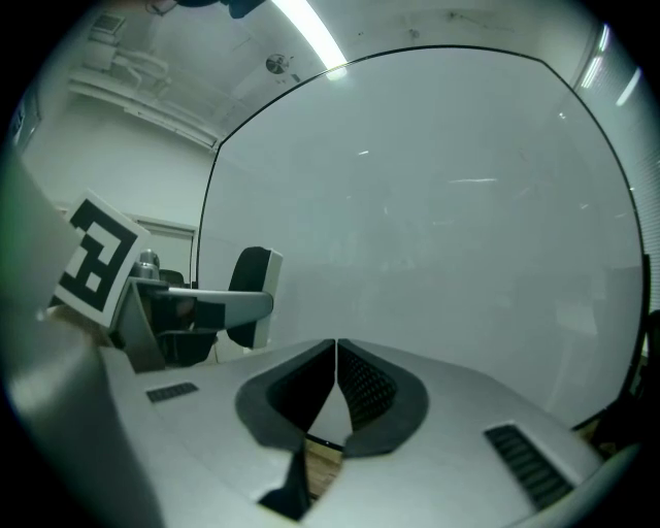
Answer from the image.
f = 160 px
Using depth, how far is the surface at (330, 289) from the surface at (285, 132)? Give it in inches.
14.1
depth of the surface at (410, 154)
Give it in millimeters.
172
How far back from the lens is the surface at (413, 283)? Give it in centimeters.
16.4
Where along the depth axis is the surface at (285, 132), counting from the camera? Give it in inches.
11.3
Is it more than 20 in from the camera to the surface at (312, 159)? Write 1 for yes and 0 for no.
0
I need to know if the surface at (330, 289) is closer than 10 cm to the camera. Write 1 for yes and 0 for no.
0
